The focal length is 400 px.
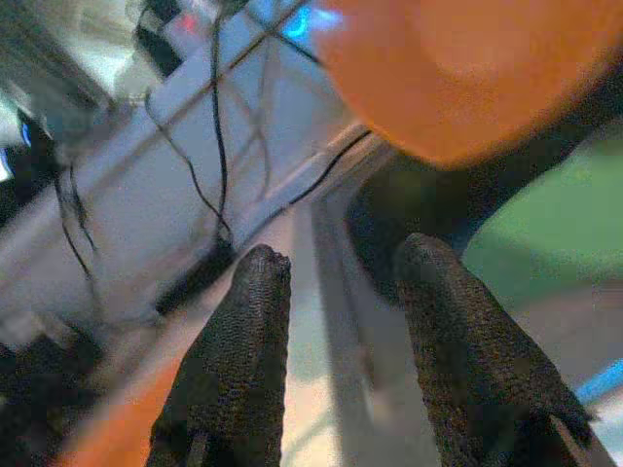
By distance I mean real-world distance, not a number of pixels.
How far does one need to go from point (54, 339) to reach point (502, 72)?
0.618 metres

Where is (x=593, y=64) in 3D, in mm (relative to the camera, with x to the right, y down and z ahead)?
(128, -81, 179)

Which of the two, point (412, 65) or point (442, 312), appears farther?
point (412, 65)

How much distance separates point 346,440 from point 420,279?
0.350 ft

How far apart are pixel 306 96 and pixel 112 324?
0.444 meters

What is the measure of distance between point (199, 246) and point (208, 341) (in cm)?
52.3

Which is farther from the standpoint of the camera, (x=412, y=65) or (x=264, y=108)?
(x=264, y=108)

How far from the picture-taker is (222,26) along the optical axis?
0.474 meters

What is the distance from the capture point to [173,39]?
1.747 ft

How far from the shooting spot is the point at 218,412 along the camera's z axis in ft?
0.189

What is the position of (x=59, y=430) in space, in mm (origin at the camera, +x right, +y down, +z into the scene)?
(-273, 205, 419)

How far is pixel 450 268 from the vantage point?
0.081 meters

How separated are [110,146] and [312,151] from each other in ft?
0.878

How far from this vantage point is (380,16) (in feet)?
0.919

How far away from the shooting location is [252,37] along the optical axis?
474 millimetres

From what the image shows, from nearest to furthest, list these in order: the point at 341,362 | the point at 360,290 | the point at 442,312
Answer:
the point at 442,312 → the point at 341,362 → the point at 360,290

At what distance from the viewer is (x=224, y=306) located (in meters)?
0.074

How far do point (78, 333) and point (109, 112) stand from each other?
32.5 cm

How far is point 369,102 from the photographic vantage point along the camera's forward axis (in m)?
0.276

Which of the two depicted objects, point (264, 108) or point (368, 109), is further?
point (264, 108)

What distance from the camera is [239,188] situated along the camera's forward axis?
0.550m

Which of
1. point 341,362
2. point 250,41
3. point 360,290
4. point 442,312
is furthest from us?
point 250,41

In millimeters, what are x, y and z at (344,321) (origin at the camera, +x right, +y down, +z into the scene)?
(17, 50, 237)
